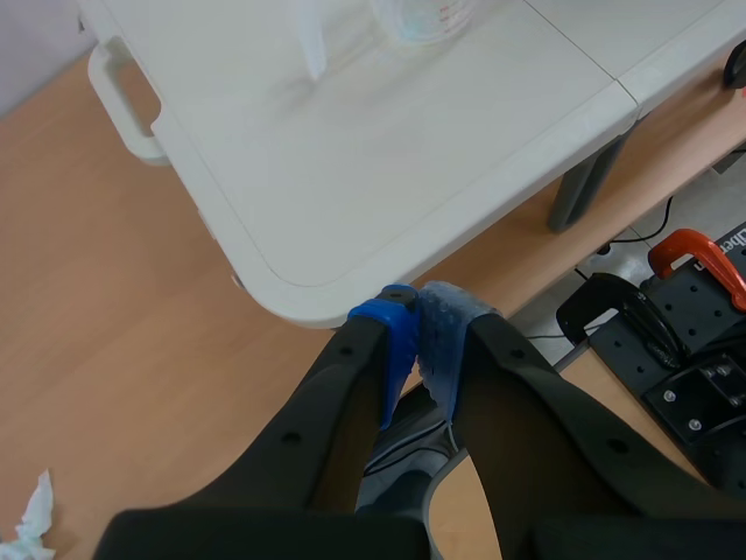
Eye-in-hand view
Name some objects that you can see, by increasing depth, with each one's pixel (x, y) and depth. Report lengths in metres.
white folding table: [351, 183], 0.309 m
white plastic utensil: [312, 51], 0.312 m

